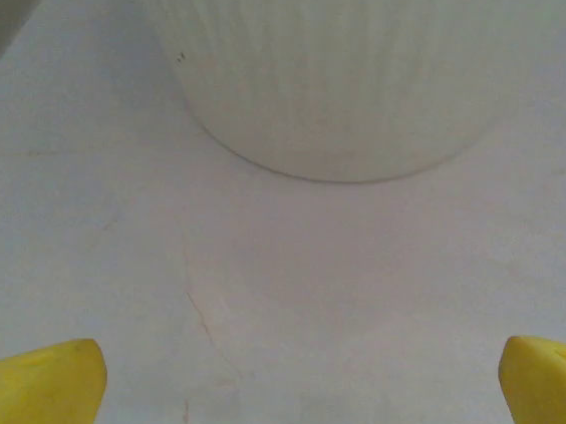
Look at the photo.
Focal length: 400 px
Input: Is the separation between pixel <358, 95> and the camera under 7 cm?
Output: no
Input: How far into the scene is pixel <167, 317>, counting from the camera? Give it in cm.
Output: 18.9 cm
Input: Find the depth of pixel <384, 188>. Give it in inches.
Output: 8.3 in
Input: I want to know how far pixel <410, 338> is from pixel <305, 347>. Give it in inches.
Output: 1.9 in
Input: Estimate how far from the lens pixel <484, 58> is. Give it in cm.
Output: 13.9 cm
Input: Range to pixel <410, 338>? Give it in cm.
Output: 17.6 cm
